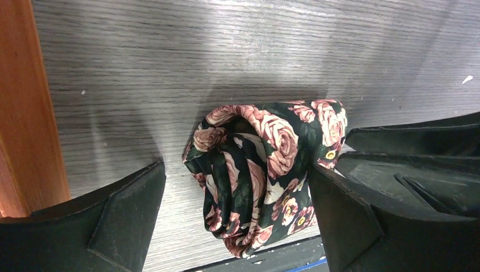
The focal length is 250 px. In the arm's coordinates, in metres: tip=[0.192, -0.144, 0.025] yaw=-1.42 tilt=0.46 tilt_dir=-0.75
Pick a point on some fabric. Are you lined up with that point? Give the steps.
Fabric: at (255, 144)
Where the gripper would land: (235, 166)
Error right in the picture ≈ 0.003 m
Error up in the picture ≈ 0.028 m
Picture right, in the arm's axes = (cos(yaw), sin(yaw)) = (cos(-1.42), sin(-1.42)) = (0.150, -0.989)
Picture up, in the arm's axes = (-sin(yaw), cos(yaw)) = (0.989, 0.150)
Move = error right * picture right + error up * picture up = 0.003 * (0.150, -0.989) + 0.028 * (0.989, 0.150) = (0.028, 0.001) m
Target = tip + move = (0.192, -0.144) + (0.028, 0.001) = (0.220, -0.143) m
Length of the move = sqrt(0.028^2 + 0.001^2) = 0.028 m
Lined up (within 0.02 m)? 0.028 >= 0.02, so no
